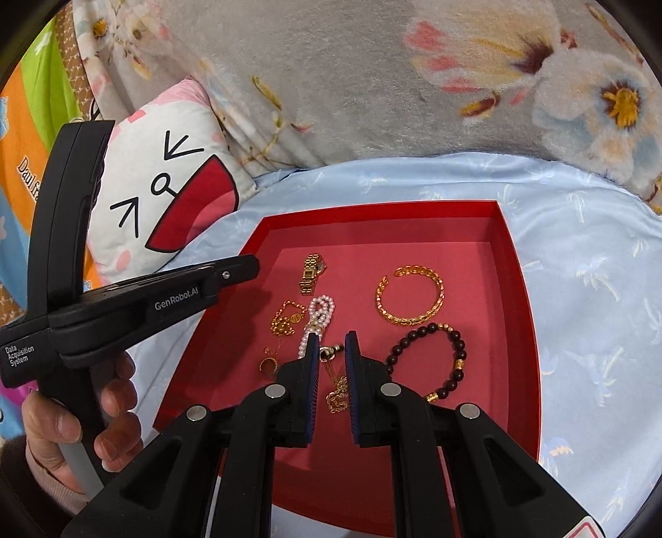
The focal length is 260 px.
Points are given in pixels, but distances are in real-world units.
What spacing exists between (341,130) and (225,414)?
364 mm

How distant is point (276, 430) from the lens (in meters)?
0.065

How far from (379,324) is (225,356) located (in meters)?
0.141

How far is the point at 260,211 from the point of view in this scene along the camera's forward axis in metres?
0.336

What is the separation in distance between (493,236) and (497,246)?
0.044ft

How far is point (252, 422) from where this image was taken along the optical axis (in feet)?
0.205

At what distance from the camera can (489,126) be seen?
0.224 m

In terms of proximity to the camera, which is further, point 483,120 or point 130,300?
point 483,120

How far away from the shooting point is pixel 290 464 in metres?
0.144

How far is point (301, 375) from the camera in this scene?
90 millimetres

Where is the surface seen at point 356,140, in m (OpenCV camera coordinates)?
(0.034, -0.199, 0.331)

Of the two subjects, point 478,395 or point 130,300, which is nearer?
point 130,300

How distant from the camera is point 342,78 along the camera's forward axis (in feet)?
0.814

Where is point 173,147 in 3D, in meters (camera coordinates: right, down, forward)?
(-0.260, -0.214, 0.322)

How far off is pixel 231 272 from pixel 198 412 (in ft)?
0.344

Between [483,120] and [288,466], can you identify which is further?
[483,120]

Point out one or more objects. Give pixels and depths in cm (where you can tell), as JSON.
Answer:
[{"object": "cat-face pillow", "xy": [166, 186], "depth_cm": 32.7}, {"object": "gold watch", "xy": [311, 269], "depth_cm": 24.9}, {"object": "gold bangle", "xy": [410, 296]}, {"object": "red tray", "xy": [513, 257], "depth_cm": 14.7}, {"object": "dark bead bracelet", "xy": [430, 360]}, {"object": "pearl strand", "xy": [317, 321]}]

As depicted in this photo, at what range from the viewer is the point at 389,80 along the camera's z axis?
230 millimetres
